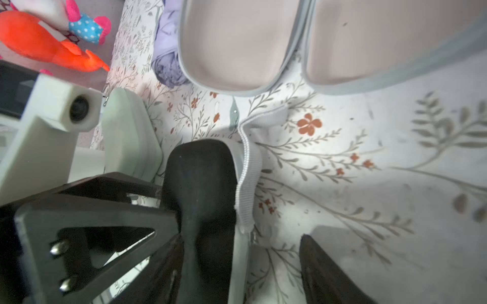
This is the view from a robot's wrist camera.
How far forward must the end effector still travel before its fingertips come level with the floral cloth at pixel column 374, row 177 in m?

About 0.007 m, forward only.

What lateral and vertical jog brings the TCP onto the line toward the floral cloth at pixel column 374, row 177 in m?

About 0.065 m right and 0.039 m up.

